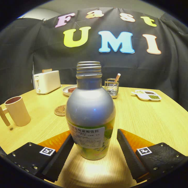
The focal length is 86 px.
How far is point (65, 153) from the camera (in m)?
0.082
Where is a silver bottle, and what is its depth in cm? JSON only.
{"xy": [90, 109], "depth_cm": 7.9}
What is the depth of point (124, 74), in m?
0.688
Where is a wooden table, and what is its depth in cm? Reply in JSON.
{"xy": [152, 120], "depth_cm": 23.3}
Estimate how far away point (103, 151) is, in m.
0.113
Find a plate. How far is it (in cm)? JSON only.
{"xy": [70, 90], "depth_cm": 55.4}
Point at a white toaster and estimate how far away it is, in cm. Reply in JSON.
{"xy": [46, 81], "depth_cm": 54.2}
